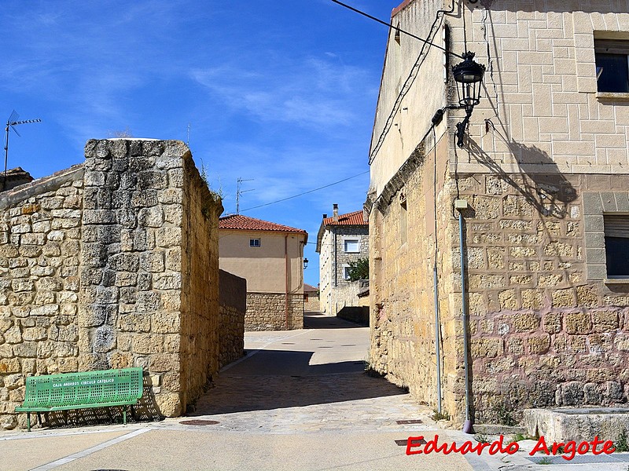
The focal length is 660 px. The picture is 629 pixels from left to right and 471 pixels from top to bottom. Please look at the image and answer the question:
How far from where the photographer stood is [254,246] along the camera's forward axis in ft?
115

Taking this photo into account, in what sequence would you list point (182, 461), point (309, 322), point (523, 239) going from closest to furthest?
point (182, 461) < point (523, 239) < point (309, 322)

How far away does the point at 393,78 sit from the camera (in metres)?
12.8

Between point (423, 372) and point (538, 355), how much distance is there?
2.13 metres

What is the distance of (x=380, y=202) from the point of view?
45.8 ft

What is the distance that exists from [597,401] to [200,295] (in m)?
6.28

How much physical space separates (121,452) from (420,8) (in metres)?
7.67

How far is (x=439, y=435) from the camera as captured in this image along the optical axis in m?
7.72

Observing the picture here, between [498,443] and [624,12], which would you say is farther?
[624,12]

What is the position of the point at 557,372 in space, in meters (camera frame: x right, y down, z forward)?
(3.06, 1.73, 8.33)

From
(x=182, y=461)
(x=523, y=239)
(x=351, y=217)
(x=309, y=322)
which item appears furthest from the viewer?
(x=351, y=217)

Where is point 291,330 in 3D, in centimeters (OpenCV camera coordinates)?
(-116, 477, 3294)

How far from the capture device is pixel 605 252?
8594mm

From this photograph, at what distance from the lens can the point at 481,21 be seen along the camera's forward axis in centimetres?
873

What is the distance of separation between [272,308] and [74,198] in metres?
24.8

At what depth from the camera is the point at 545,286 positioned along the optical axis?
8.43 metres

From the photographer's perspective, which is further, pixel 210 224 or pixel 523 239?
pixel 210 224

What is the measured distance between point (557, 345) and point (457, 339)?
4.30 feet

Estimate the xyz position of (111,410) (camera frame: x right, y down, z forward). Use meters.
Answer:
(-2.69, 2.32, 8.73)

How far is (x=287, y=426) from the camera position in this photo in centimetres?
841

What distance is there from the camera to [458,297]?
8289 mm

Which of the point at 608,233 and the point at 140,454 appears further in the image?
the point at 608,233

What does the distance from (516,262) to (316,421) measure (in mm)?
3334
